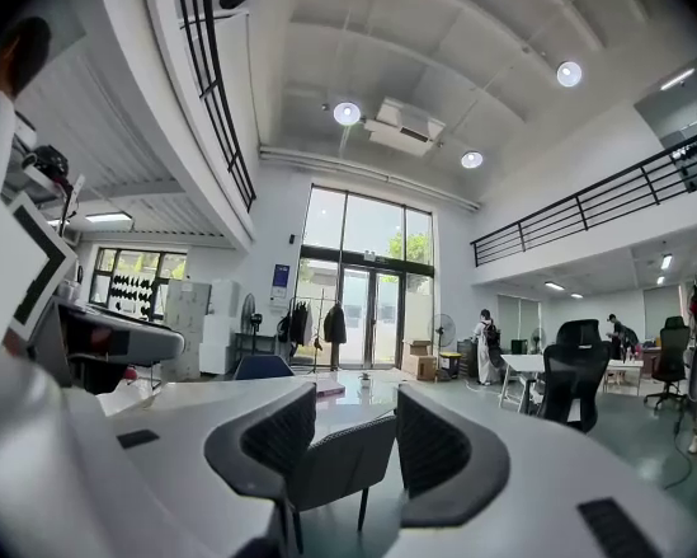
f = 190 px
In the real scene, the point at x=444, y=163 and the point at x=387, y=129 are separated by 234.0 cm, point to point.
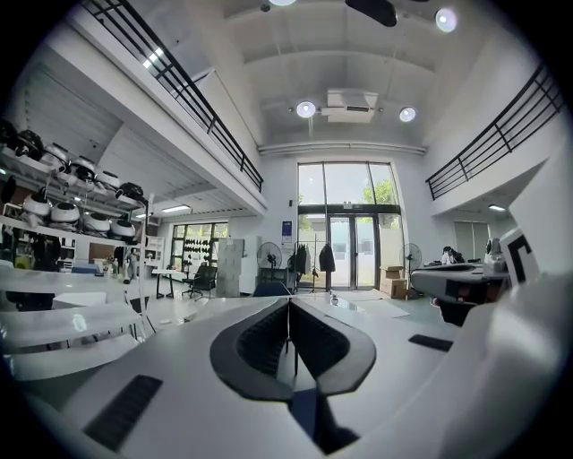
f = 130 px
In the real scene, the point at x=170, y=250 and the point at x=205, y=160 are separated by 540.4 cm, point to point.
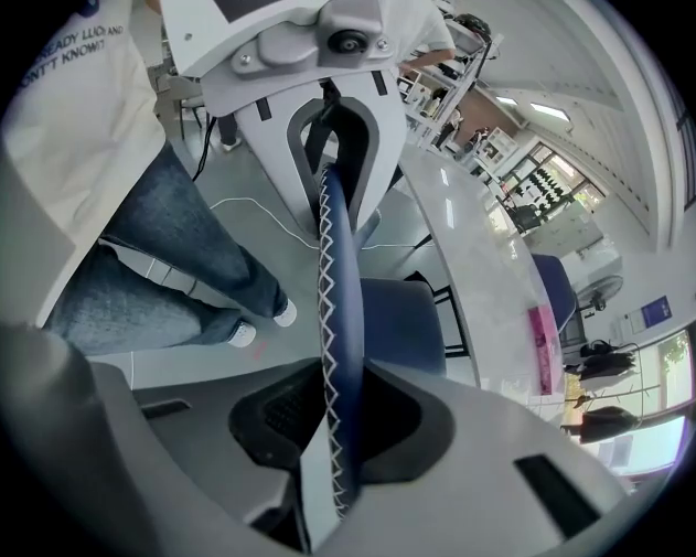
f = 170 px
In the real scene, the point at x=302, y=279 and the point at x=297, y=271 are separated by 6.3 cm, point to point.
